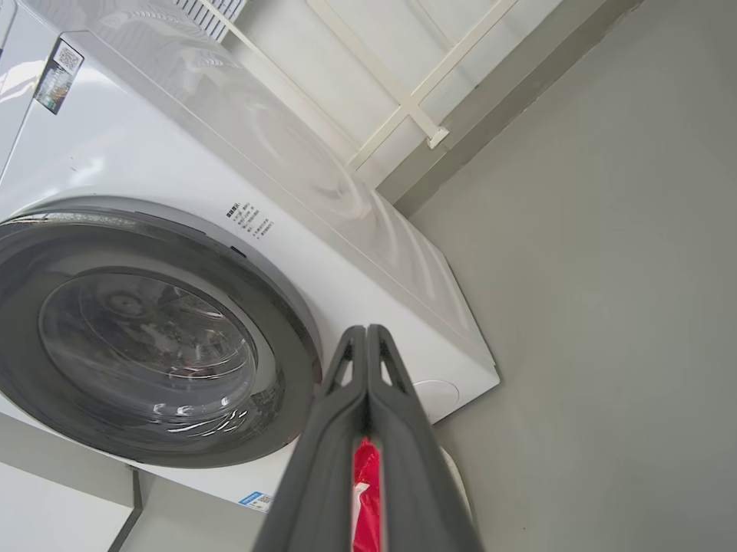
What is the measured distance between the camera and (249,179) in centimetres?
43.5

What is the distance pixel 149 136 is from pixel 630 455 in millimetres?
673

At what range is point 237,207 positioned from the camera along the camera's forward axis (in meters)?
0.441

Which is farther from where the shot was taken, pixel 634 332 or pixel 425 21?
pixel 425 21

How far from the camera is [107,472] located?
187.3cm

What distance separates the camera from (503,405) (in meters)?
0.634

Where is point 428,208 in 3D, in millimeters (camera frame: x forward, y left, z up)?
(1335, -203, 230)

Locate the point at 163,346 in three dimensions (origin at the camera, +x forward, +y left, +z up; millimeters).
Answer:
(590, 336, -116)

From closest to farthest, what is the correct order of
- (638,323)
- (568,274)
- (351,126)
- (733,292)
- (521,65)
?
(733,292) → (638,323) → (568,274) → (521,65) → (351,126)

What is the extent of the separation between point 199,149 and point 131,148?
7.2 centimetres

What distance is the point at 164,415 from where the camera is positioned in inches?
24.97

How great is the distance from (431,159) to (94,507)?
2.196 meters

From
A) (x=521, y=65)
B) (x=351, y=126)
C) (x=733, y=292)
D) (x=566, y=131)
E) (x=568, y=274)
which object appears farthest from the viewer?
(x=351, y=126)

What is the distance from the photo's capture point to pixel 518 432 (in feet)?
1.909

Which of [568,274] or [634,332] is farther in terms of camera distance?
[568,274]

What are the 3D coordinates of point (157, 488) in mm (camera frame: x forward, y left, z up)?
(1707, 1043, -1049)

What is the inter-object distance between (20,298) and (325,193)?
1.443 feet

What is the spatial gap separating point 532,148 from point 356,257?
79.5cm

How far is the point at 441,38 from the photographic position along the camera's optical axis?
51.45 inches

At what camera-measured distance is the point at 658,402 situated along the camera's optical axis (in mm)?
471

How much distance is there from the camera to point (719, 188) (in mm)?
592

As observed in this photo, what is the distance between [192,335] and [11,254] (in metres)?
0.248

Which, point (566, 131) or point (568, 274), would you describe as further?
point (566, 131)
